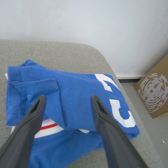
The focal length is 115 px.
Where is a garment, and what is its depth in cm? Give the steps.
Position in the image: (64, 98)
Opposite edges: (47, 69), (84, 155)
Size in pixels = √((84 - 47)² + (155 - 69)²) = 94 px
Physical size ≈ 14.8 cm
Distance from the camera = focal length · physical size / size in pixels = 115 · 14.8 / 94 = 18.1 cm
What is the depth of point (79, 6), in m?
0.379
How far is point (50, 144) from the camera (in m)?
0.157
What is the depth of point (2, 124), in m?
0.171
